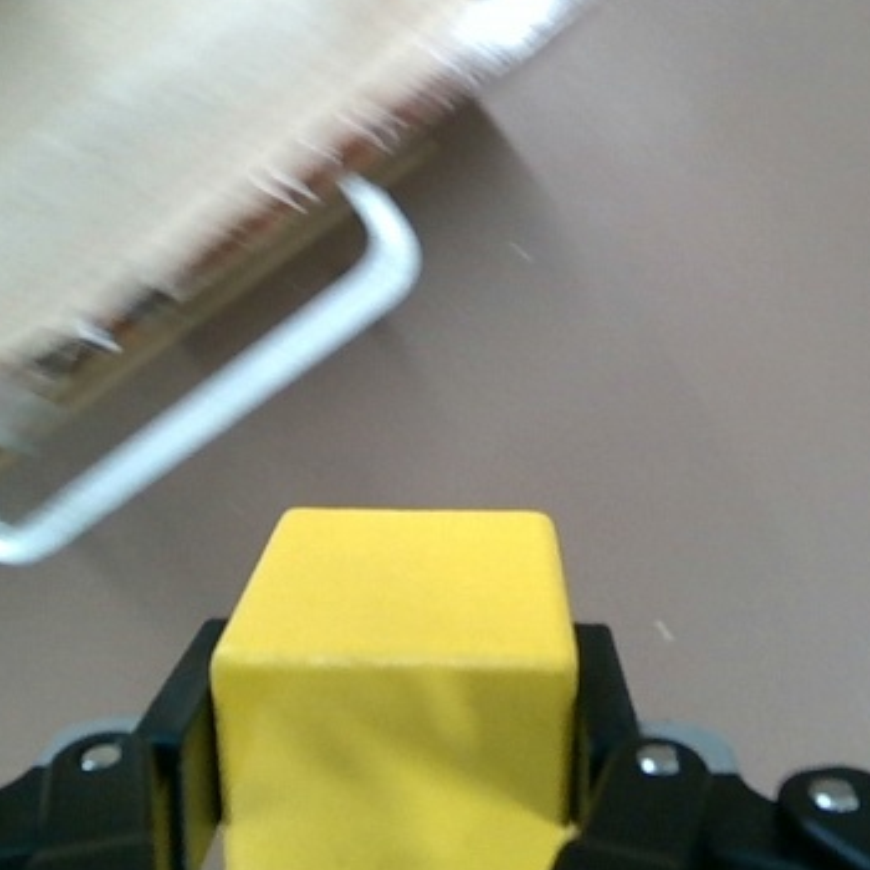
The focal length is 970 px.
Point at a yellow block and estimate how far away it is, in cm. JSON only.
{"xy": [396, 657], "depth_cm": 12.9}
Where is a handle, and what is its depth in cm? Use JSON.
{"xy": [379, 284], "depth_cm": 28.8}
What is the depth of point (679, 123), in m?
0.44
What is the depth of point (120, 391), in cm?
43.8
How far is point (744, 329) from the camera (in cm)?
44.4
